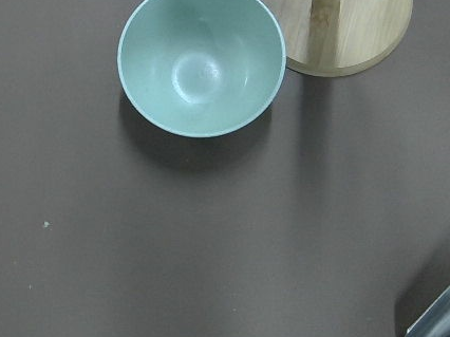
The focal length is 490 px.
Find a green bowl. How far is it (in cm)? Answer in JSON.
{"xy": [201, 48], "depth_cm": 44.2}
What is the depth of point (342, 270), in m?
0.396
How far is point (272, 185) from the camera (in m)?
0.418
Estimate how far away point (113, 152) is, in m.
0.438
